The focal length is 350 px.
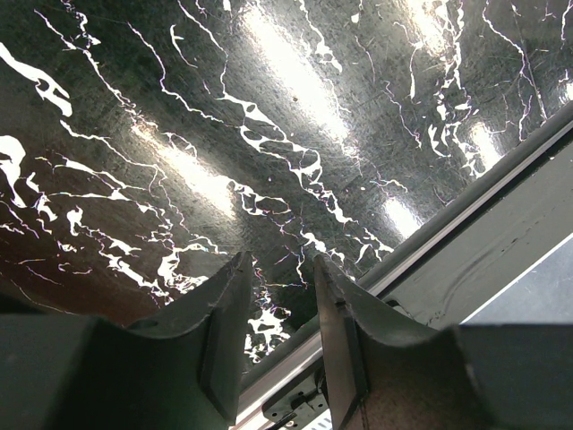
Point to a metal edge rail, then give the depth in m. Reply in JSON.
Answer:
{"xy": [466, 206], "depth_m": 0.357}

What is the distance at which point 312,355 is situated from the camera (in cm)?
39.1

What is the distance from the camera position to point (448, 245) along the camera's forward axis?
0.369 meters

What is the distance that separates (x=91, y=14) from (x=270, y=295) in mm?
252

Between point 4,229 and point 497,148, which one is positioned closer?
point 4,229

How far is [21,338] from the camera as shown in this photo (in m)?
0.032

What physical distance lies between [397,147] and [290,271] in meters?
0.146

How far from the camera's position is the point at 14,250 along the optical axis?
250mm

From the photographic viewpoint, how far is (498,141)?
327mm

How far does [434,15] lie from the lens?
0.260 m

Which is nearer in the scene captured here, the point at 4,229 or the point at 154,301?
the point at 4,229

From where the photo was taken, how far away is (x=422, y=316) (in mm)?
401

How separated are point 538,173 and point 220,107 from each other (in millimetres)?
329

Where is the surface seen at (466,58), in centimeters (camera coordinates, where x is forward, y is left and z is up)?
(28.2, -14.5, 13.0)

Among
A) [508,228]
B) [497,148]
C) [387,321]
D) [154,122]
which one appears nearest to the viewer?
[387,321]

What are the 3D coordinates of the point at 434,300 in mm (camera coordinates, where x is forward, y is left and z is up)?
(396, -167, -94)

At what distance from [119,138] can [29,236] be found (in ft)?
0.323

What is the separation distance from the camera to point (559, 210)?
1.267 feet
